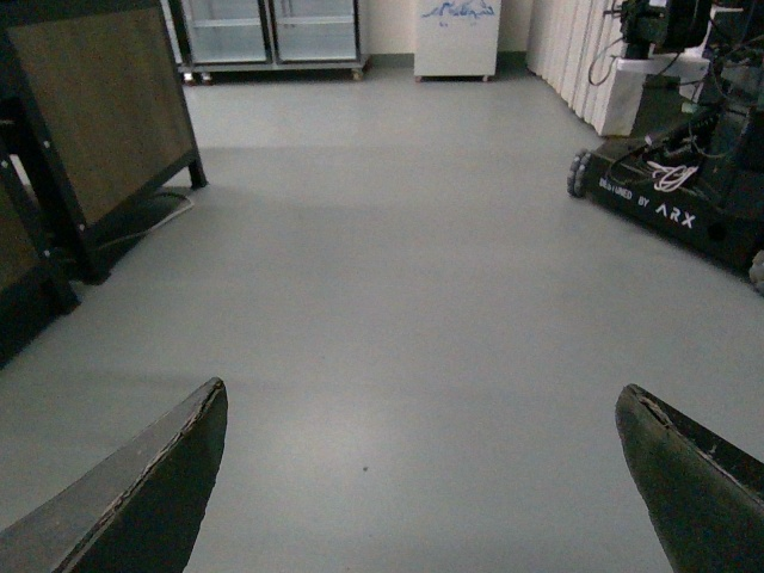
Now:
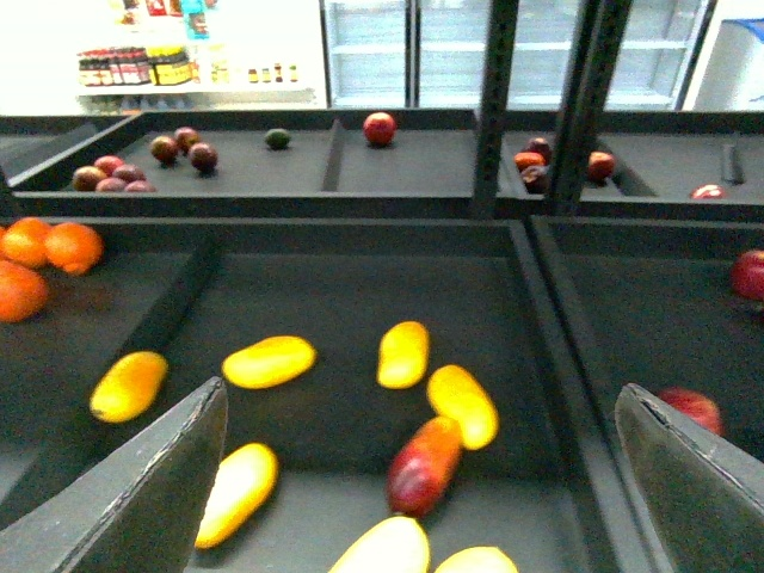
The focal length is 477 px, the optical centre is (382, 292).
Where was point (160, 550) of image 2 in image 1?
on the gripper
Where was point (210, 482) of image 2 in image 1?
on the gripper
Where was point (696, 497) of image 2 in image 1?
on the gripper
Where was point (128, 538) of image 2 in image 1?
on the gripper
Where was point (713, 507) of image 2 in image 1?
on the gripper
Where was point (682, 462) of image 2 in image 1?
on the gripper
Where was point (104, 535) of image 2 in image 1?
on the gripper
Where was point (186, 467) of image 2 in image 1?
on the gripper
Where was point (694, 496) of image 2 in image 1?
on the gripper
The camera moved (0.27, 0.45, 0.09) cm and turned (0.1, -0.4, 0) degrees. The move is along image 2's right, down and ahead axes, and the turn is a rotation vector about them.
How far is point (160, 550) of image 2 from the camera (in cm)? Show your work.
In image 1: it moves with the camera, so can't triangulate
Depth ≈ 7.6 cm
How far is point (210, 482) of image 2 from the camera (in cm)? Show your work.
In image 1: it moves with the camera, so can't triangulate
Depth ≈ 9.1 cm
